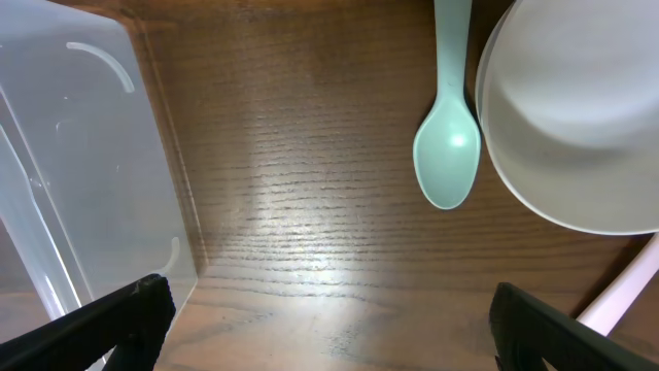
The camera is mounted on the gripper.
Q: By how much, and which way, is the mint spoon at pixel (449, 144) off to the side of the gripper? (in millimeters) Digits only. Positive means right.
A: 61
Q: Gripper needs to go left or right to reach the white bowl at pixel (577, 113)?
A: right
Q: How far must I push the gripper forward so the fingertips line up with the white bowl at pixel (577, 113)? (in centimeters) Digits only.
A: 9.3
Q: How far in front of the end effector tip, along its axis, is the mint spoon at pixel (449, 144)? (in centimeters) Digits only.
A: 8.9
